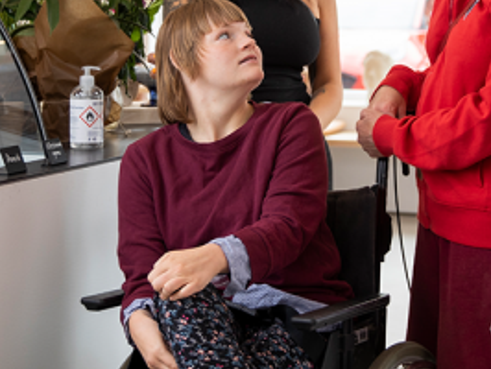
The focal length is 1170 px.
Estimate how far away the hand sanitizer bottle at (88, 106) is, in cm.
257.4
